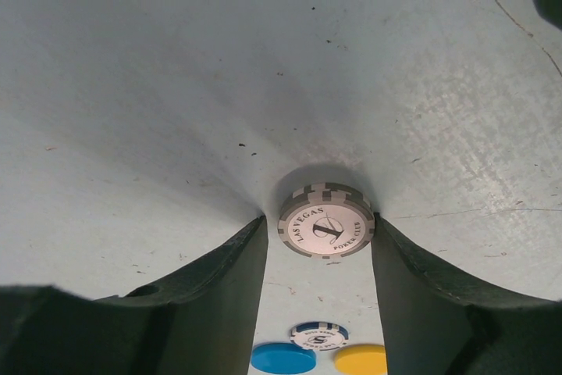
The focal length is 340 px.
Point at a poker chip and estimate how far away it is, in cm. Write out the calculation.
Pixel: (322, 336)
Edges: (290, 336), (347, 336)
Apparent size = 347 - 290 = 57 px
Actual size ≈ 3.8 cm
Depth = focal length · actual size / apparent size = 340 · 3.8 / 57 = 22.7 cm
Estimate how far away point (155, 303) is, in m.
0.060
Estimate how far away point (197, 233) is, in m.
0.155
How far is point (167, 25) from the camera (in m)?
0.092
